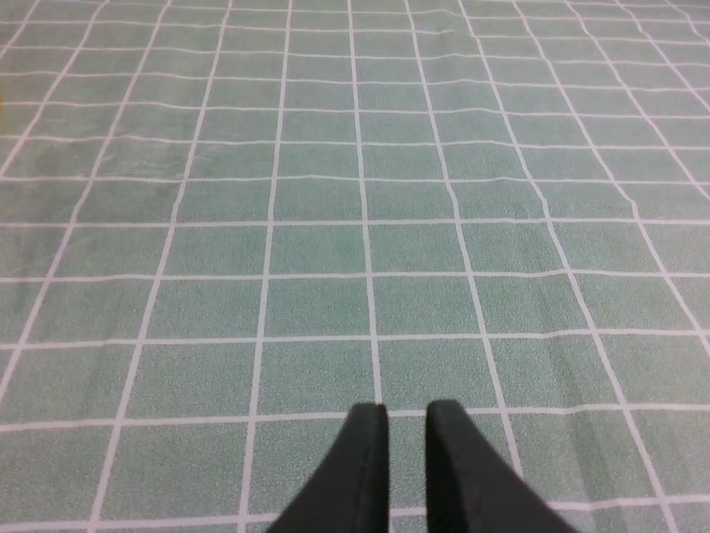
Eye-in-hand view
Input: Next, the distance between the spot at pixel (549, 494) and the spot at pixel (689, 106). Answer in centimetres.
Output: about 32.2 cm
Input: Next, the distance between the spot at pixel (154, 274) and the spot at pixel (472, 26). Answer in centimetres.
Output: about 35.5 cm
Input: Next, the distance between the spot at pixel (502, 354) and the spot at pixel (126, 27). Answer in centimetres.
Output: about 40.0 cm
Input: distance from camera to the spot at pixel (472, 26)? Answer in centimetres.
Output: about 54.2 cm
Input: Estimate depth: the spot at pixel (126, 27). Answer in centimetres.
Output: about 52.0 cm
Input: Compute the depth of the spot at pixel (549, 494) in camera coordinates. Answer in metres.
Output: about 0.232 m
